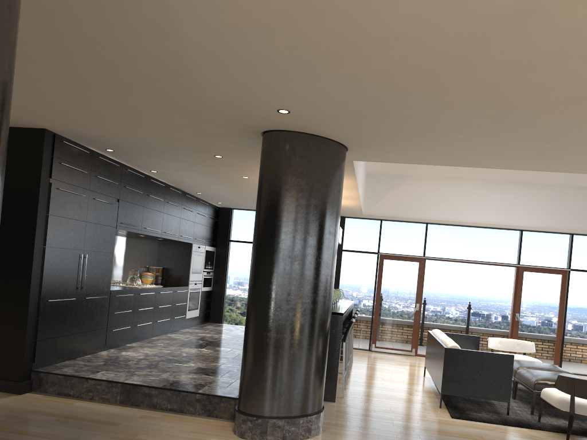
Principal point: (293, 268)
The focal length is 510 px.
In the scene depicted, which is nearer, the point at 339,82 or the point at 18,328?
the point at 339,82

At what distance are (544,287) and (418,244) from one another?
2.54 metres

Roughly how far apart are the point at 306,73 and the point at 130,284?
5589mm

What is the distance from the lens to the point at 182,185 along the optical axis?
834 cm

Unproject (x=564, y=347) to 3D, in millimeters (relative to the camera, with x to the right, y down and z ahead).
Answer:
(5307, 1549, 9915)

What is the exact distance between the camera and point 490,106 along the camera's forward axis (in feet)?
11.1

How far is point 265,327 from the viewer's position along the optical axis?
444cm

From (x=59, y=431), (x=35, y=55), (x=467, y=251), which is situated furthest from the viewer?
(x=467, y=251)

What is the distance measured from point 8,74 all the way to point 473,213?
31.2 feet

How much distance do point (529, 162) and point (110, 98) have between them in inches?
148

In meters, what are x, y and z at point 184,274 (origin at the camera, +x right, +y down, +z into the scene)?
(-2.05, 0.11, 9.56)

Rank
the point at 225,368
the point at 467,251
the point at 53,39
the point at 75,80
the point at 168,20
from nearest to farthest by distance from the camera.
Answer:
the point at 168,20 < the point at 53,39 < the point at 75,80 < the point at 225,368 < the point at 467,251

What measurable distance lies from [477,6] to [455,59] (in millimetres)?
537

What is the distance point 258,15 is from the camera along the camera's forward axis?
8.05ft

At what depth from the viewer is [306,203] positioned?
4482mm

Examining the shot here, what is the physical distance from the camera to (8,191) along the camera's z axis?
17.2ft

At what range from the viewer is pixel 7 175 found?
5237 millimetres

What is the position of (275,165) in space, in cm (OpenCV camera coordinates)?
(-16, -91, 445)

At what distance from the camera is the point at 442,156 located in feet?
15.8

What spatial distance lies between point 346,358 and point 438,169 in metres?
4.59

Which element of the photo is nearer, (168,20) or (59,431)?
(168,20)

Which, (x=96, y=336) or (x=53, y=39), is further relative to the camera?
(x=96, y=336)

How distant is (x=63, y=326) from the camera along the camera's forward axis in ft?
18.9
